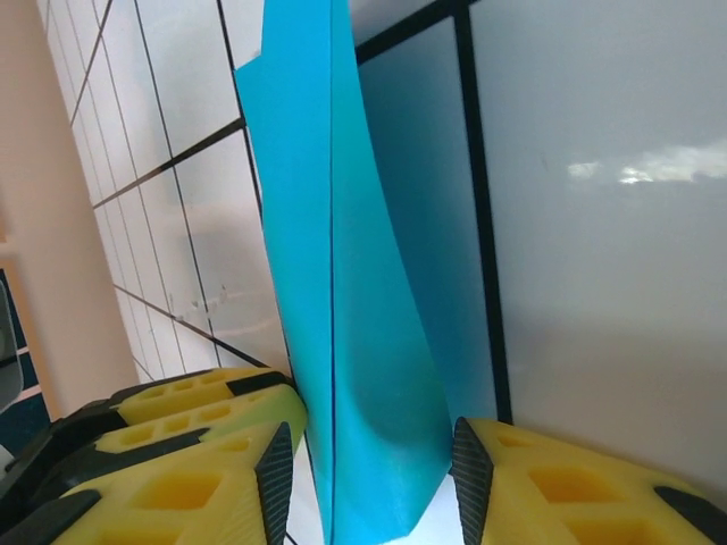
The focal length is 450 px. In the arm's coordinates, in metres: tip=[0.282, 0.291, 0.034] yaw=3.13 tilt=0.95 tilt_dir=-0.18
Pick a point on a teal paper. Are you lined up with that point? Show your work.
Teal paper: pixel (372, 391)
Where the gripper would land if lowered straight down: (401, 428)
Error right in the picture: about -0.007 m
Error up in the picture: about 0.006 m
Picture right, in the arm's axes = (cos(yaw), sin(yaw)) = (cos(3.13), sin(3.13)) = (-1.000, 0.012)
Picture up, in the arm's axes = (-sin(yaw), cos(yaw)) = (-0.012, -1.000)
Move = error right * picture right + error up * picture up = -0.007 * (-1.000, 0.012) + 0.006 * (-0.012, -1.000) = (0.007, -0.006) m
Goal = tip + move = (0.282, 0.291) + (0.007, -0.006) = (0.289, 0.285) m
Distance to move = sqrt(0.007^2 + (-0.006)^2) = 0.009 m
Lined up (within 0.02 m)? 0.009 < 0.02, so yes
